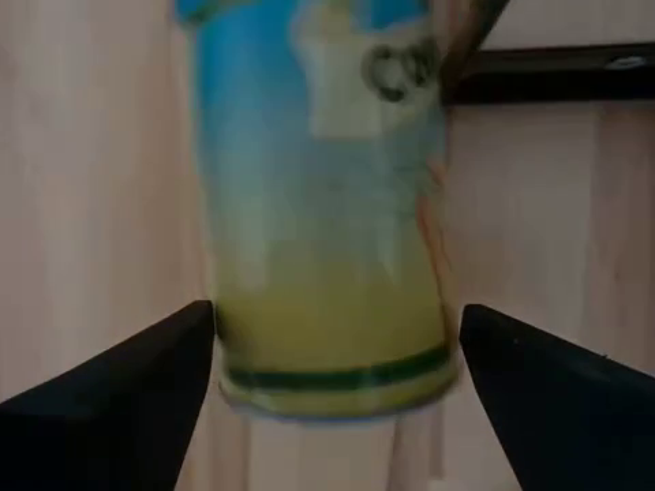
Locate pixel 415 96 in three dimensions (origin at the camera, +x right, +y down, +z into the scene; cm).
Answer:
(1.8, -3.0, 9.0)

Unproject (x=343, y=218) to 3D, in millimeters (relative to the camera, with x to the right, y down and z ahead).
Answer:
(3, -5, 88)

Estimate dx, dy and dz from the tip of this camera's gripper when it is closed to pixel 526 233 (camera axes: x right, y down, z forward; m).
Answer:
(0.057, -0.024, 0.032)

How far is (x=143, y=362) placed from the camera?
0.070m

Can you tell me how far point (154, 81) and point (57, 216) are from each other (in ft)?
0.206

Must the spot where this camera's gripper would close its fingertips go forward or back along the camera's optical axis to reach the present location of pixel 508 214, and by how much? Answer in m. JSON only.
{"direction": "forward", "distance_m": 0.032}

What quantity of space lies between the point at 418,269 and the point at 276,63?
50 mm

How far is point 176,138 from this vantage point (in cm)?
15.3

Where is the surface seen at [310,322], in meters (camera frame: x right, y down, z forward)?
(-0.004, 0.015, 0.089)

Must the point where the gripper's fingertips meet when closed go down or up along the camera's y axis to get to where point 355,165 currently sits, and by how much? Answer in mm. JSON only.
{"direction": "up", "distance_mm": 36}

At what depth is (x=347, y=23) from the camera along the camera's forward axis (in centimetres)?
8.4

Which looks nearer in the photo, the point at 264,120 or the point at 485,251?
the point at 264,120

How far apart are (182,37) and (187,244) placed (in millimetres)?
72

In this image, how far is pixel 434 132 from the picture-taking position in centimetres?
9.5

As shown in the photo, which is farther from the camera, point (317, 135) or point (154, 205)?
point (154, 205)

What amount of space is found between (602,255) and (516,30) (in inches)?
2.90

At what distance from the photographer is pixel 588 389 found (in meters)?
0.068

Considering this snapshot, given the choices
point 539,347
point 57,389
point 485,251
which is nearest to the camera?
point 57,389

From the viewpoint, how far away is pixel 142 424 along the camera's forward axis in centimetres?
6.6

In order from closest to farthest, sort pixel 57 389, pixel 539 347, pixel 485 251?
1. pixel 57 389
2. pixel 539 347
3. pixel 485 251

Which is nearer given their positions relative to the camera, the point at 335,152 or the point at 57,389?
the point at 57,389

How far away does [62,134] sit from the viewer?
15.9 cm

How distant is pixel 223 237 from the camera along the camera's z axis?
0.308ft

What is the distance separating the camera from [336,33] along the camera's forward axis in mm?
84

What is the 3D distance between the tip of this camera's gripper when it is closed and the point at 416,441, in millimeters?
68

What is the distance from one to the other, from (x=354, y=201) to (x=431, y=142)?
2.2 cm

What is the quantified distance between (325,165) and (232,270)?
29 millimetres
